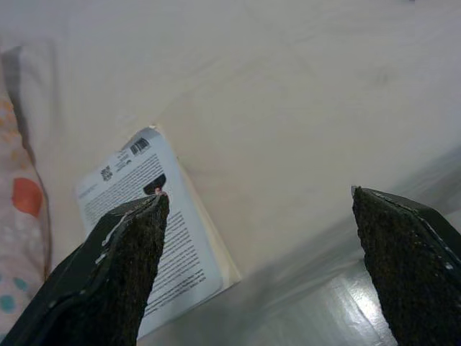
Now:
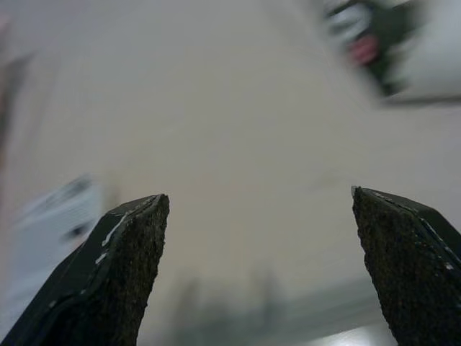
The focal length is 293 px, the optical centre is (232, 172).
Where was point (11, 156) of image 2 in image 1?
[46, 144]
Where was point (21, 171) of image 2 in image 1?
[63, 155]
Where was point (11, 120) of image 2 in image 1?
[31, 112]
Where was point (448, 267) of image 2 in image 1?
on the gripper
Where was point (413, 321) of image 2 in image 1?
on the gripper
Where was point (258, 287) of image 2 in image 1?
[345, 192]
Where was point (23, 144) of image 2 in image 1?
[54, 130]
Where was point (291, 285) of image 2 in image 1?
[376, 182]
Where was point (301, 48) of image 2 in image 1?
out of view
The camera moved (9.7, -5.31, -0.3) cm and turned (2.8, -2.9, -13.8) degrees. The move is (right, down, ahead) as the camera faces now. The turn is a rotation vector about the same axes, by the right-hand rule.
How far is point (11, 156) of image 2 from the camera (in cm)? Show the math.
In image 1: (46, 144)
Lens distortion: small
Without the rotation = (46, 144) rotated by (-2.8, 2.9, 13.8) degrees = (77, 119)
Disparity in x = 77 − 11 = 66 px
Pixels from centre = 77 − 232 = -155 px
Depth = (focal length × move right − pixels from centre × move ahead) / disparity = (293 × 9.7 − (-155) × (-0.3)) / 66 = (2842.1 − 46.5) / 66 = 2795.6 / 66 = 42.4 cm
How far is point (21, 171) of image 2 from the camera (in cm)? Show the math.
In image 1: (63, 155)
Lens distortion: small
Without the rotation = (63, 155) rotated by (-2.8, 2.9, 13.8) degrees = (90, 133)
Disparity in x = 90 − 21 = 69 px
Pixels from centre = 90 − 232 = -142 px
Depth = (focal length × move right − pixels from centre × move ahead) / disparity = (293 × 9.7 − (-142) × (-0.3)) / 69 = (2842.1 − 42.6) / 69 = 2799.5 / 69 = 40.6 cm
